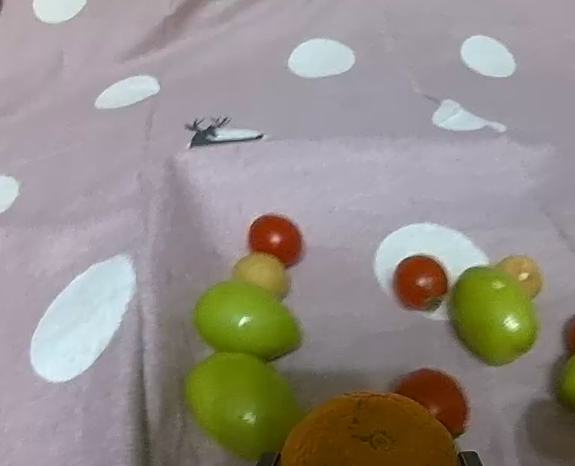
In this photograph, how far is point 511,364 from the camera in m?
0.194

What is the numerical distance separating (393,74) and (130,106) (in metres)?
0.260

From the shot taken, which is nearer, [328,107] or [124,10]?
[328,107]

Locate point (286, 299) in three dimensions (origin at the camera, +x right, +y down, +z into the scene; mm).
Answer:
(0, 33, 232)

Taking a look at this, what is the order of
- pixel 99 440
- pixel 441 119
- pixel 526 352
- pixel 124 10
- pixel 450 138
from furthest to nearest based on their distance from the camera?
pixel 124 10 → pixel 441 119 → pixel 450 138 → pixel 526 352 → pixel 99 440

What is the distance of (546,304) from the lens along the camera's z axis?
0.723ft

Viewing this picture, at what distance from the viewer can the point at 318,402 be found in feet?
0.606

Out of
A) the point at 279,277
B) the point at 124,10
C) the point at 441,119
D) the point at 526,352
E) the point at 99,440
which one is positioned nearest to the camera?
the point at 99,440

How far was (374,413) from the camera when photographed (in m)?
0.095

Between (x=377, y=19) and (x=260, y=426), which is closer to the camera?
(x=260, y=426)

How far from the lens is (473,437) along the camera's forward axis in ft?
0.545

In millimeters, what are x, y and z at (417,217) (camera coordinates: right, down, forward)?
(78, -11, 274)

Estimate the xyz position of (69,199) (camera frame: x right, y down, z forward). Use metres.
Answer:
(-0.154, -0.031, 0.302)

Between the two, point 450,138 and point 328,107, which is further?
point 328,107

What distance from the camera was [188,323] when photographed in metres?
0.200

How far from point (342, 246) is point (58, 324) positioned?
0.158 metres

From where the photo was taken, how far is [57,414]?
0.547 feet

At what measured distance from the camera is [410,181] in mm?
287

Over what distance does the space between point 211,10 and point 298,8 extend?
9.7 centimetres

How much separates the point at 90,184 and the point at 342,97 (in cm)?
23.2

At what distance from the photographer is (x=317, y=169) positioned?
0.286 meters

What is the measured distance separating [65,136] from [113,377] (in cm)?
29.7

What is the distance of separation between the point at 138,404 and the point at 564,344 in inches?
7.97
